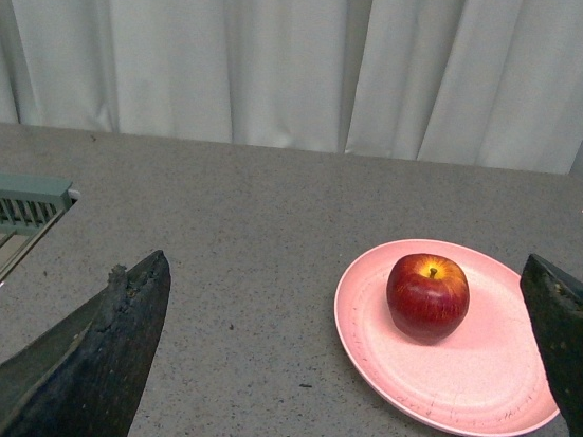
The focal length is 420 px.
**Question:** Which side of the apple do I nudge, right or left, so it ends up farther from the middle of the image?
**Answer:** Left.

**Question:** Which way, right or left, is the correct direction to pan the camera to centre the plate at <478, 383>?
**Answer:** Right.

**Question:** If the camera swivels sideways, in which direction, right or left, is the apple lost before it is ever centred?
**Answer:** Left.

